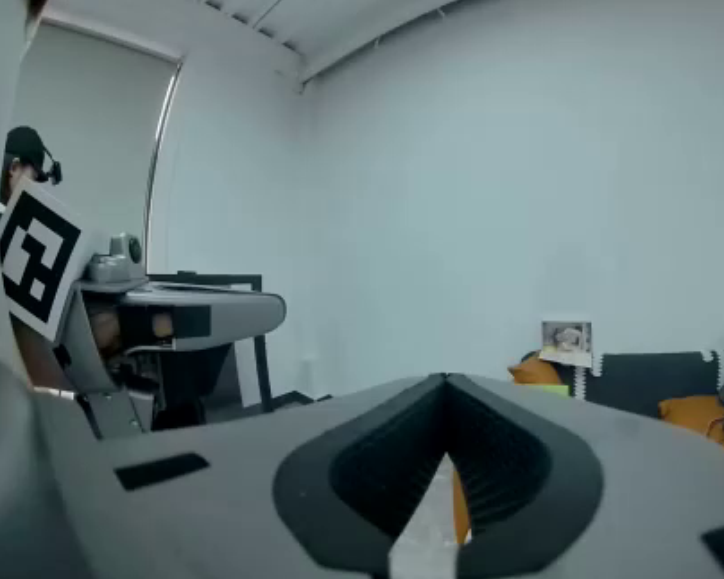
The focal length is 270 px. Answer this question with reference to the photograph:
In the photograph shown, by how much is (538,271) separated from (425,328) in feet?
2.235

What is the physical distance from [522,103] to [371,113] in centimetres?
108.6

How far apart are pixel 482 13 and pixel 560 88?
0.845 meters

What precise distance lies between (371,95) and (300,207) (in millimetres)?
1083

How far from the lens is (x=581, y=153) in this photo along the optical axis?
82.6 centimetres

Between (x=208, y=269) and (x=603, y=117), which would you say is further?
(x=208, y=269)

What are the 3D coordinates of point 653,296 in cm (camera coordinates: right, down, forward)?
(111.4, 7.7, 67.8)

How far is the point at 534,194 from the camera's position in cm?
100.3

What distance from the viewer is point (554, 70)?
842 mm

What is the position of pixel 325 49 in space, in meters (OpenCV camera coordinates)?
(-0.455, -2.021, 1.876)

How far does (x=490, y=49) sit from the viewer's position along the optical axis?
1068mm

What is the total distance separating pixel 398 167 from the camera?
61.35 inches

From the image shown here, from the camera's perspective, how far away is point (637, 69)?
0.555 meters

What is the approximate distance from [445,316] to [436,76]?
1.475m

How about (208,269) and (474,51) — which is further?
(208,269)

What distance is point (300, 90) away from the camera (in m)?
2.202

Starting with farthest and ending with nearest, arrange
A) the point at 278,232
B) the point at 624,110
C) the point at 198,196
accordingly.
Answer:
1. the point at 278,232
2. the point at 198,196
3. the point at 624,110

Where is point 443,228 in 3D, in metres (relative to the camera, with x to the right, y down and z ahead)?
(0.421, -0.320, 1.358)

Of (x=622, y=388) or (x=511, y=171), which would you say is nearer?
(x=622, y=388)

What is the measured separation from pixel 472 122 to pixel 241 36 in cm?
209.9

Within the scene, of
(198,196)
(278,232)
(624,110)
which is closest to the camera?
(624,110)

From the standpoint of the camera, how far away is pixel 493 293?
1.183 m

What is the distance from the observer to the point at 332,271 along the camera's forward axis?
2.003 metres
